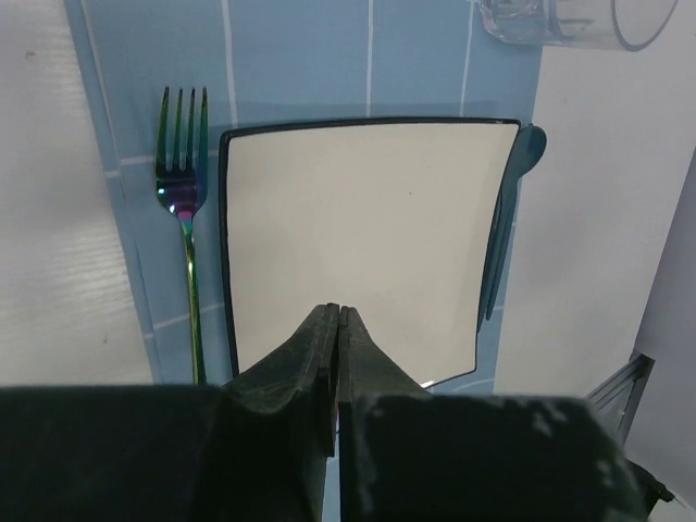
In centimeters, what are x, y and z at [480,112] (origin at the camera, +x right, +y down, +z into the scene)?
(9.2, -11.0, 30.5)

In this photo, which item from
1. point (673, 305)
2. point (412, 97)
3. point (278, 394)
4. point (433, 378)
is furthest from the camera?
point (673, 305)

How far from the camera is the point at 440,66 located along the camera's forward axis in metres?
0.270

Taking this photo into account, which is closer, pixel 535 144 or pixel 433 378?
pixel 535 144

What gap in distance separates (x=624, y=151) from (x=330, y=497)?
462 millimetres

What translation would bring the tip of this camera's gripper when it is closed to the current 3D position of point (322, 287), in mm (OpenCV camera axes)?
(-14, -3, 107)

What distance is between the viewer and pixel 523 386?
1.664 feet

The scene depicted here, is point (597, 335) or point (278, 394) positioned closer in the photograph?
point (278, 394)

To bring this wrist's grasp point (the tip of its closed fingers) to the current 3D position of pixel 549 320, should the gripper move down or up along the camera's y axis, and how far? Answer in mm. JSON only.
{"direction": "down", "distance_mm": 48}

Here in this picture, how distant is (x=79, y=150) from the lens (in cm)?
17.4

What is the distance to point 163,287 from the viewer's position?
8.34 inches

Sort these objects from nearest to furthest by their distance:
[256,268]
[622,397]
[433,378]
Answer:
[256,268]
[433,378]
[622,397]

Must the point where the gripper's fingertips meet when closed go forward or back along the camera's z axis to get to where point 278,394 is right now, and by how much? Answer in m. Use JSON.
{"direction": "back", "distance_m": 0.076}

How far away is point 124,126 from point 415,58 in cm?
16.9

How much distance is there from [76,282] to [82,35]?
0.102 metres

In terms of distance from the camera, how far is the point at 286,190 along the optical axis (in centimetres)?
21.7

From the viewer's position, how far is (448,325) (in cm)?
34.6

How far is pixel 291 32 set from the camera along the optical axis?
0.208 meters

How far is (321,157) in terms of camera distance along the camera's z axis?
22.3 centimetres

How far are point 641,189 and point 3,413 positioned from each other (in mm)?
634

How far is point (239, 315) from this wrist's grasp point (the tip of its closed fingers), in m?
0.098

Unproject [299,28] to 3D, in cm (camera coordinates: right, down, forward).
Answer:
(-2.6, -11.7, 20.9)

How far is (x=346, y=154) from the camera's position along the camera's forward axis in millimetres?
232

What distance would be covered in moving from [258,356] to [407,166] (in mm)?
144

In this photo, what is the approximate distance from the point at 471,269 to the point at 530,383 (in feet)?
0.849

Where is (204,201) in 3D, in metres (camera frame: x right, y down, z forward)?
(-0.073, -0.031, 0.209)

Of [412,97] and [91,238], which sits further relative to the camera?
[412,97]
